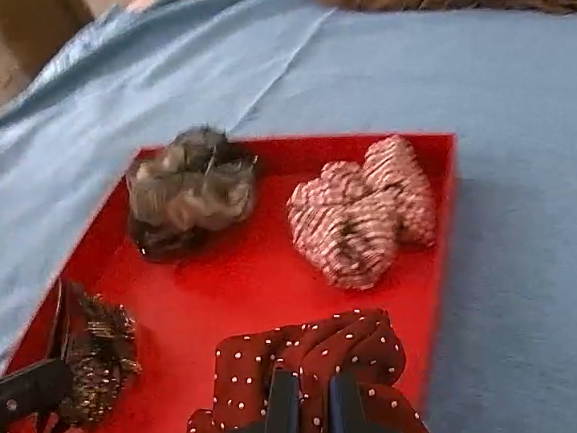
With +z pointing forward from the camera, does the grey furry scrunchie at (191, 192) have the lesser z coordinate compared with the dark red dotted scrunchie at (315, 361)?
No
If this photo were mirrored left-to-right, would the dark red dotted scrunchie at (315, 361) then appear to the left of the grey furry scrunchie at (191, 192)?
Yes
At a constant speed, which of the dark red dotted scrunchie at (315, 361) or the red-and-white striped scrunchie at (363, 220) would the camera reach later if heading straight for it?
The red-and-white striped scrunchie
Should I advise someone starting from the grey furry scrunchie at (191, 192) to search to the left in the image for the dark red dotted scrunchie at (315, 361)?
No
